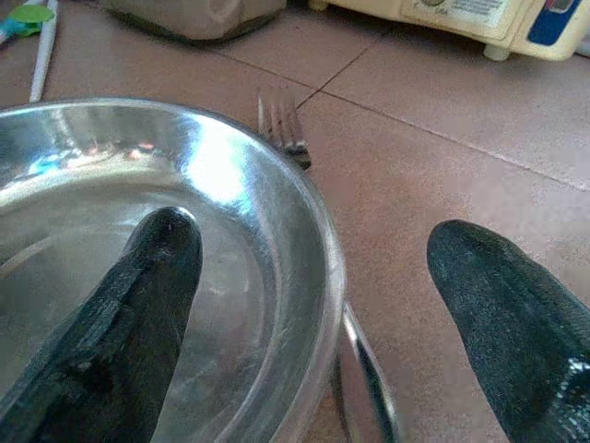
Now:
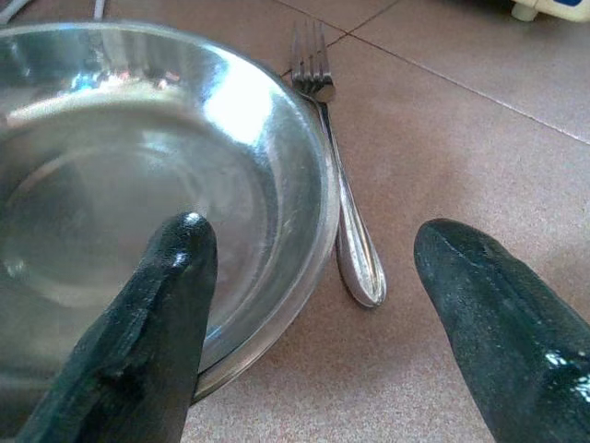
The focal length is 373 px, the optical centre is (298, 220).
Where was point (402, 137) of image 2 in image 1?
[393, 210]
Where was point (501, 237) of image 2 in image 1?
hidden
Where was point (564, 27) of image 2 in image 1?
[538, 64]
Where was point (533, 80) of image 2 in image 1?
[521, 125]
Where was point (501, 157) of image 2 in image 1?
[507, 221]
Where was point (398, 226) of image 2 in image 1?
[405, 331]
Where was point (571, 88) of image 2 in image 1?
[561, 130]
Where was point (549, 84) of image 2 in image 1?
[539, 128]
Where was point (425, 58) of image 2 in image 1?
[404, 111]
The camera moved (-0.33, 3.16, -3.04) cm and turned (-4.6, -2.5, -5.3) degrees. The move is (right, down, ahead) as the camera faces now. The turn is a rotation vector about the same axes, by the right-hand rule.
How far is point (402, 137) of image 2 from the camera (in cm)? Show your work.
Same point in image 1: (393, 210)
Lens distortion: small
Without the rotation = (393, 210) rotated by (4.6, 2.5, 5.3) degrees = (413, 189)
Shift in y = 189 - 137 = 52 px
Pixels from centre = 189 - 220 = -31 px
Depth = (focal length * move down - pixels from centre * move ahead) / shift = (373 * 3.16 - (-31) * (-3.04)) / 52 = (1178.68 - 94.24) / 52 = 1084.44 / 52 = 20.9 cm
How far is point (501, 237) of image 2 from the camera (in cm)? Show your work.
Same point in image 1: hidden, so can't triangulate
Depth by eye: about 17.4 cm
